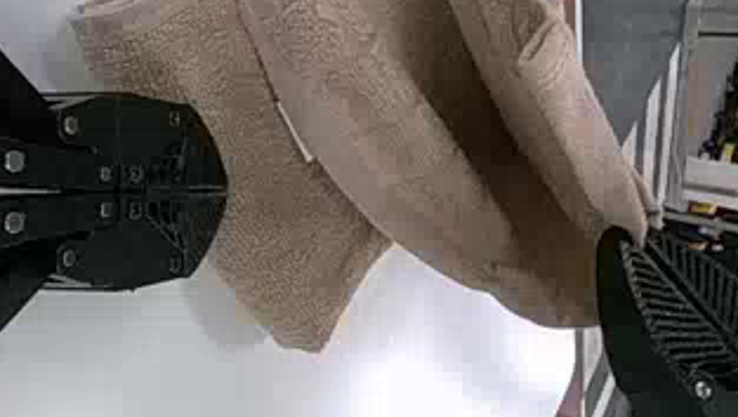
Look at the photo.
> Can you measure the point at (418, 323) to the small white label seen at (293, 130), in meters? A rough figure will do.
0.21 meters
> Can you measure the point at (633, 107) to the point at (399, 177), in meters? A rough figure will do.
4.68 meters
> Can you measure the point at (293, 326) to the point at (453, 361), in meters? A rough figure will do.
0.24 meters
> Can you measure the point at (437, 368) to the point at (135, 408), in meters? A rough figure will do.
0.26 meters
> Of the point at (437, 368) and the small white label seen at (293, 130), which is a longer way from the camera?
the point at (437, 368)
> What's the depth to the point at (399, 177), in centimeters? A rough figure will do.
20 centimeters
